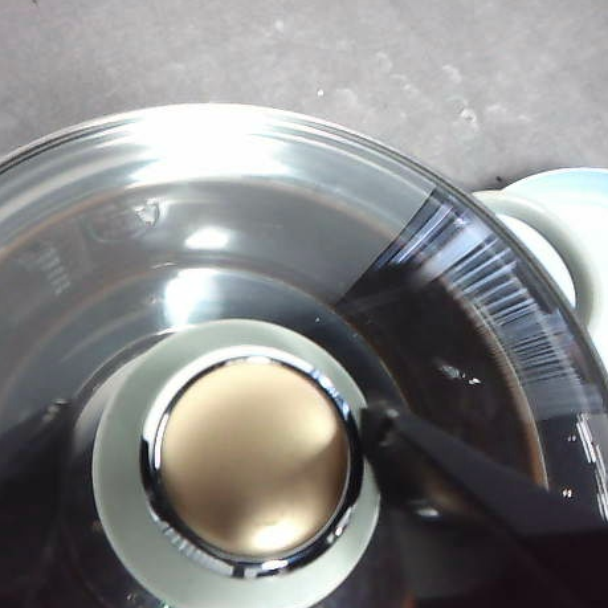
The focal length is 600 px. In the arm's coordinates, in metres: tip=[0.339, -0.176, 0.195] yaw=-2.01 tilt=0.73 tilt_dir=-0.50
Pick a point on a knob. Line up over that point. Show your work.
Knob: at (244, 464)
Where the gripper would land: (218, 415)
Gap right in the picture ≈ 0.005 m
Gap up in the picture ≈ -0.012 m
Picture right, in the arm's axes = (cos(yaw), sin(yaw)) = (cos(-2.01), sin(-2.01)) = (-0.425, -0.905)
Picture up, in the arm's axes = (-sin(yaw), cos(yaw)) = (0.905, -0.425)
Move = gap right × picture right + gap up × picture up = 0.005 × (-0.425, -0.905) + (-0.012) × (0.905, -0.425) = (-0.013, 0.001) m
New position = tip + move = (0.339, -0.176) + (-0.013, 0.001) = (0.326, -0.175) m
Length of the move = √((-0.013)² + 0.001²) = 0.013 m
Lined up before the move (within 0.02 m)? 0.013 < 0.02, so yes
